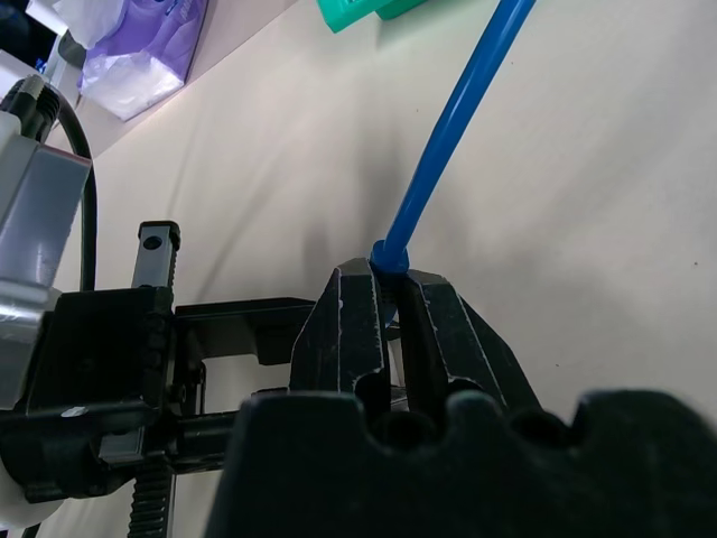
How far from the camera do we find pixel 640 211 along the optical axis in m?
0.117

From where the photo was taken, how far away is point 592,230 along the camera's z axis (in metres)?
0.123

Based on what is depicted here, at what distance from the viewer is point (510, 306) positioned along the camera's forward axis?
0.128 meters

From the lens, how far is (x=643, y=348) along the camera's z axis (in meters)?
0.106

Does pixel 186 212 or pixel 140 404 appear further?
pixel 186 212

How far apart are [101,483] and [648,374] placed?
13.7 centimetres

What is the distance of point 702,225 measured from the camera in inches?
4.24

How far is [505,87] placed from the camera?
6.20 inches

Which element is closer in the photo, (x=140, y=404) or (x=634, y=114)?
(x=140, y=404)

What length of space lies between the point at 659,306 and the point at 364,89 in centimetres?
15.2

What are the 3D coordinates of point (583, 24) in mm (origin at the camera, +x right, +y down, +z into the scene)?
(78, -82, 147)

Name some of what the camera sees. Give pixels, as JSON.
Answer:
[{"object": "blue cable", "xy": [454, 140]}]

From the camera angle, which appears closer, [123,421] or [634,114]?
[123,421]

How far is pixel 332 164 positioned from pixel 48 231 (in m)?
0.130

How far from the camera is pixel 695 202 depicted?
11.0cm

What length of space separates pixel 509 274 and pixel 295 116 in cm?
14.9

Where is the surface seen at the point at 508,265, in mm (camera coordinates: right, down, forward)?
(48, 0, 134)

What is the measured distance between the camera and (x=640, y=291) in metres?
0.111
